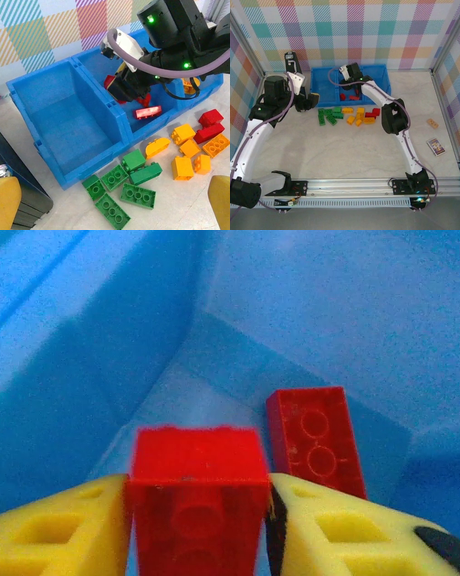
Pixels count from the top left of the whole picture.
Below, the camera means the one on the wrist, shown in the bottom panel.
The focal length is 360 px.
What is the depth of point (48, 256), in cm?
7.6
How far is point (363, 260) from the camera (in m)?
0.115
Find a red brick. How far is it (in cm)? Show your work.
Pixel: (196, 489)
Edge pixels: (128, 501), (268, 501)
Apparent span = 268 − 128 = 140 px
Actual span ≈ 3.1 cm
Depth = focal length × actual span / apparent span = 360 × 3.1 / 140 = 8.0 cm
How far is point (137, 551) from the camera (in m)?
0.086
